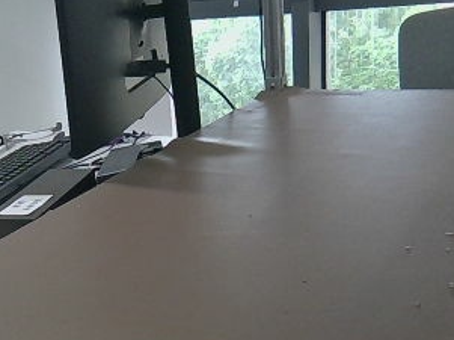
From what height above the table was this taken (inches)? The lens's height over the table is 10.6in.
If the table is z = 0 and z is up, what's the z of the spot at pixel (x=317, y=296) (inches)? Measured up from the table, the spot at pixel (x=317, y=296) is at 0.0in.
